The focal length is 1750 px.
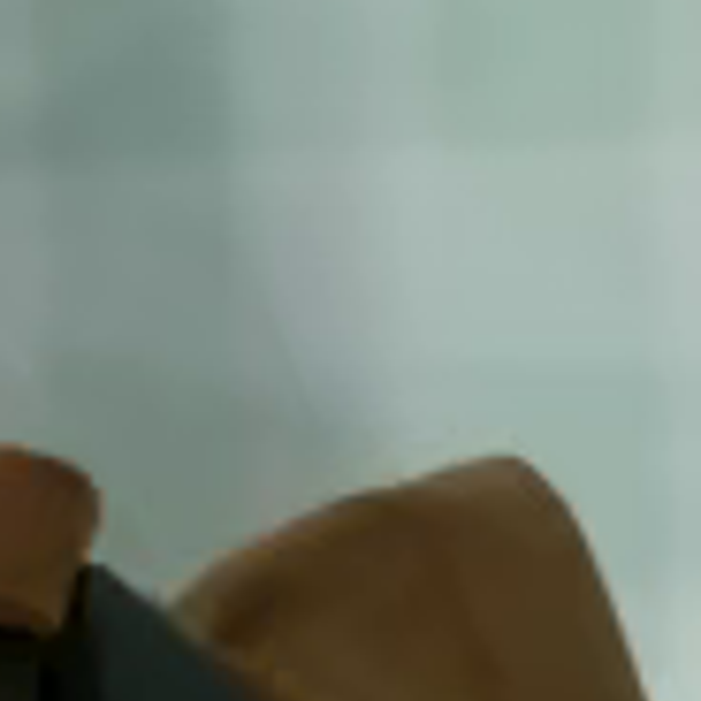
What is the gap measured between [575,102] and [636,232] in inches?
1.09

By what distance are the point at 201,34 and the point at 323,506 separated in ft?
0.32

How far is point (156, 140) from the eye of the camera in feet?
1.17

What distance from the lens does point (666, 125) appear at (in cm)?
35.0

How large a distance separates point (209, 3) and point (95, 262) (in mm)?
58

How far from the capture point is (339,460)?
13.99 inches

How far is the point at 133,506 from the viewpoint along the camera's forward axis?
35.9 centimetres

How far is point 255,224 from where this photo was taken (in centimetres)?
35.6

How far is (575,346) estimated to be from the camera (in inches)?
13.84

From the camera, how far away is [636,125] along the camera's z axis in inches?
13.78

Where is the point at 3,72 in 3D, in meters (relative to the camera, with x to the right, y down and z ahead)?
(-0.072, -0.058, 0.359)

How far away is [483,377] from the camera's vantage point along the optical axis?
353 millimetres

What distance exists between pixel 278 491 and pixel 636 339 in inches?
2.97

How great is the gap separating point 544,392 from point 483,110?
56 mm

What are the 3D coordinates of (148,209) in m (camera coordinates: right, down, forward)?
(-0.041, -0.029, 0.357)

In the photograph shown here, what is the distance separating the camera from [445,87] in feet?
1.16

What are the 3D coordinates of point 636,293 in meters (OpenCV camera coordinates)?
(0.054, -0.011, 0.350)

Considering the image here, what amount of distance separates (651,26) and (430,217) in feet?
0.18
